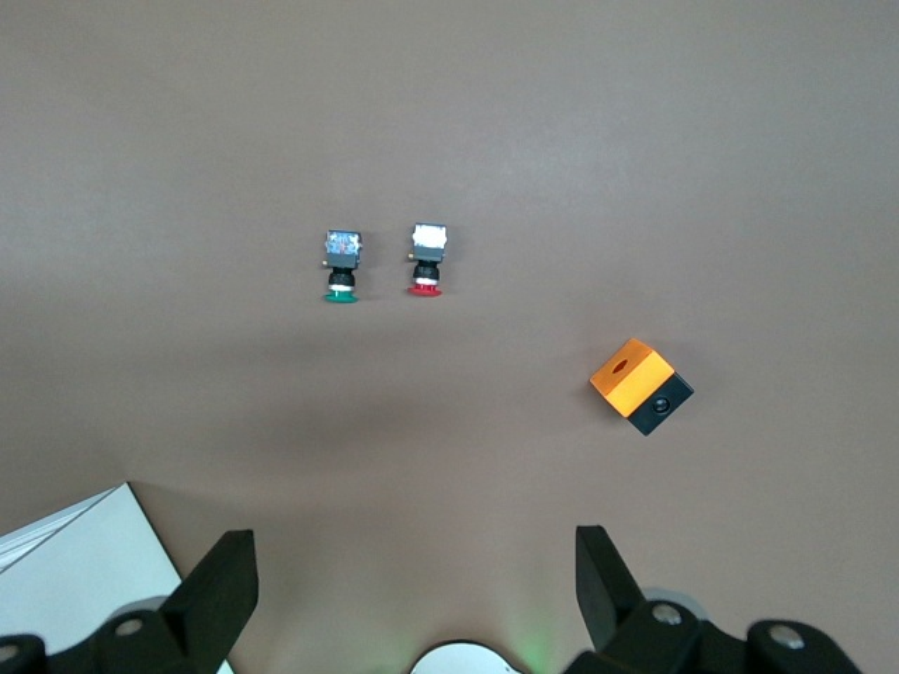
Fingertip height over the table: 48.1 centimeters
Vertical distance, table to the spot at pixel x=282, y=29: 0.0 centimeters
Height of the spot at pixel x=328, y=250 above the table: 2.9 centimeters
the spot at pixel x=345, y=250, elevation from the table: 2.8 centimeters
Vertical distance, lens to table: 63.0 centimeters
